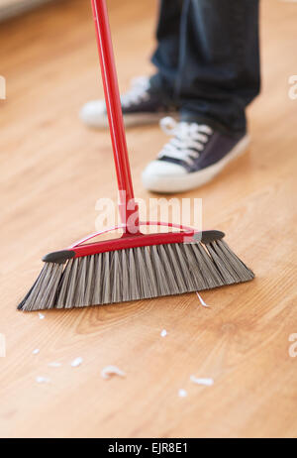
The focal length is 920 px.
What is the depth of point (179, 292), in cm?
137.6
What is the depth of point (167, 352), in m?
1.30
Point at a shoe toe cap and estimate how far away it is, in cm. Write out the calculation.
Pixel: (162, 175)
Edge pixels: (143, 179), (186, 171)
Apparent size = √((186 - 143)² + (179 - 171)²) = 44 px
Real size ≈ 8.0 cm
Depth = focal length × real size / apparent size = 920 × 8.0 / 44 = 167.3 cm
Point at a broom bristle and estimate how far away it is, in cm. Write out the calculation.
Pixel: (135, 276)
Edge pixels: (26, 295), (242, 262)
Apparent size = √((242 - 26)² + (295 - 262)²) = 219 px
Real size ≈ 32.9 cm
Depth = focal length × real size / apparent size = 920 × 32.9 / 219 = 138.2 cm
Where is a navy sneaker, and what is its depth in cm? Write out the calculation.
Pixel: (191, 157)
Edge pixels: (143, 179), (245, 133)
Apparent size = √((245 - 143)² + (179 - 133)²) = 112 px
Real size ≈ 20.6 cm
Depth = focal length × real size / apparent size = 920 × 20.6 / 112 = 169.2 cm
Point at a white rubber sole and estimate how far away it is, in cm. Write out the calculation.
Pixel: (192, 176)
Edge pixels: (146, 188), (248, 143)
Apparent size = √((248 - 146)² + (188 - 143)²) = 111 px
Real size ≈ 20.2 cm
Depth = focal length × real size / apparent size = 920 × 20.2 / 111 = 167.4 cm
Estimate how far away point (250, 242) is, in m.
1.48
